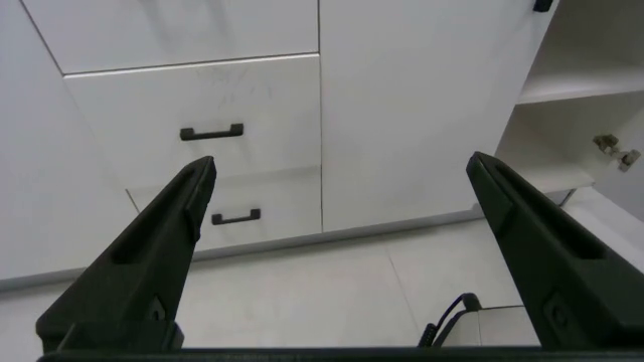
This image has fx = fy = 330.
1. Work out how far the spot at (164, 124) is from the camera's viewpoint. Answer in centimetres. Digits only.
53.7
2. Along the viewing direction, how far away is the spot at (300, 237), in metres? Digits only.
0.851
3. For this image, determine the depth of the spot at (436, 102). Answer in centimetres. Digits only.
60.8
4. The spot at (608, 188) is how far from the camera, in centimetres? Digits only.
85.0
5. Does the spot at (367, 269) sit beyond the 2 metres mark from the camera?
no
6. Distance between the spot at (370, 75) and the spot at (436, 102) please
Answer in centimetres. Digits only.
14.4
